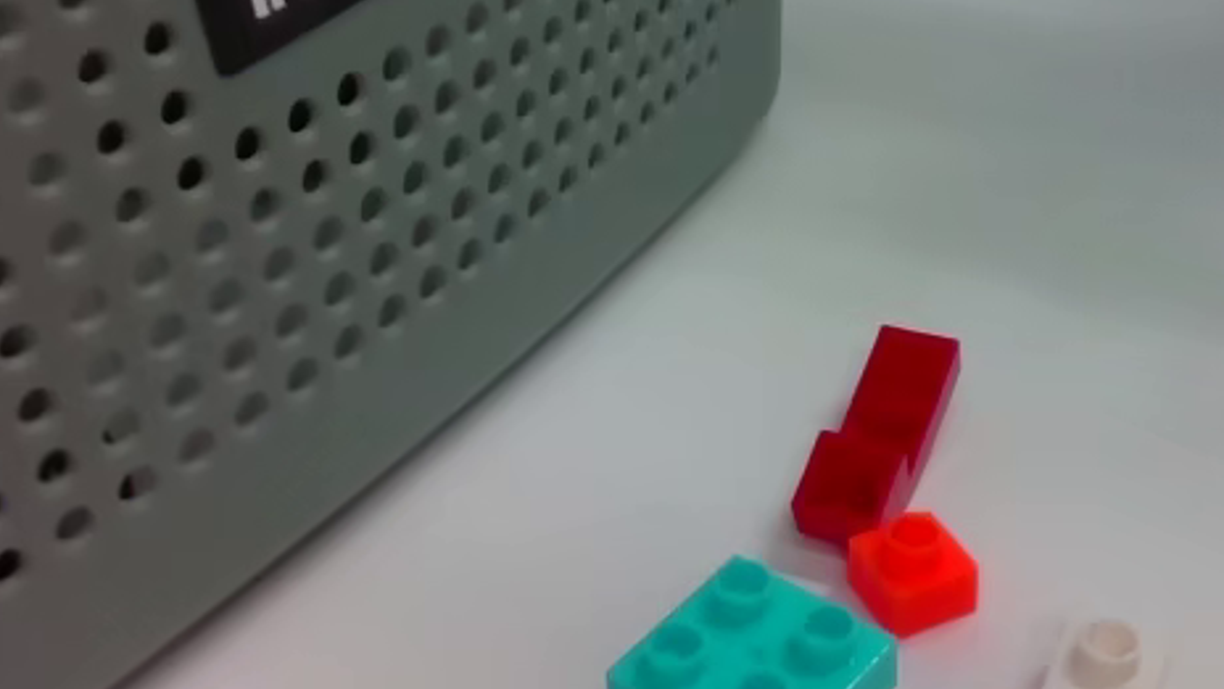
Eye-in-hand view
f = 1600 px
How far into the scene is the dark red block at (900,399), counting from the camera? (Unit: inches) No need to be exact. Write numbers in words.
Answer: eleven inches
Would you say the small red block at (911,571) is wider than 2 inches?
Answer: no
